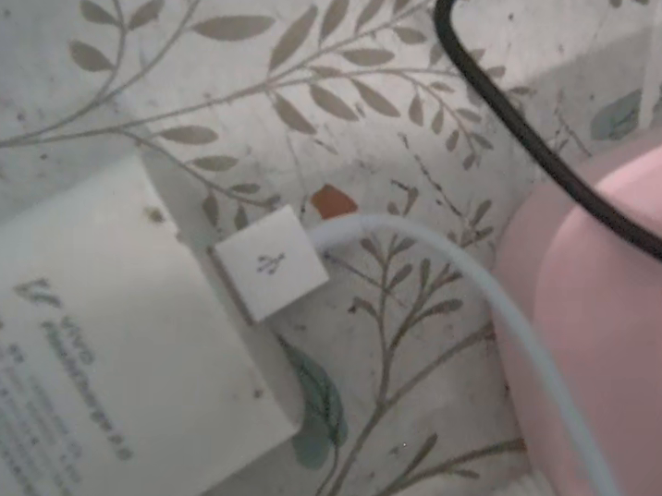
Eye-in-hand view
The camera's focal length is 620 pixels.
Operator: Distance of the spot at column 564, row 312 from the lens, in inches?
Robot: 3 in.
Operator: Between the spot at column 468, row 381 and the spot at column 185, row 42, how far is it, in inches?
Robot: 3 in.
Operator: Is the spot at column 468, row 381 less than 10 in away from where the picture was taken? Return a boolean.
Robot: True
